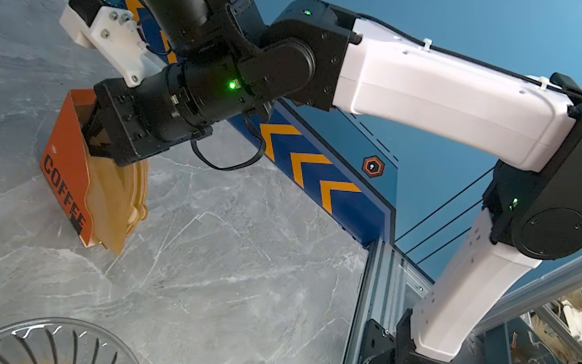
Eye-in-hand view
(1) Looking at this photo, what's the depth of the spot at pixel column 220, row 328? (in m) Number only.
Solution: 0.475
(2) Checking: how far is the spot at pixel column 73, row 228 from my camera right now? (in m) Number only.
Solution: 0.445
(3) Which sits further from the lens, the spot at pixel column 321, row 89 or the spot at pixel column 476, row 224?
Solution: spot at pixel column 476, row 224
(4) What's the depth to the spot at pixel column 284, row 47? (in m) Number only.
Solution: 0.280
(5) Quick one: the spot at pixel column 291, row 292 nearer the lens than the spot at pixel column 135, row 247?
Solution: no
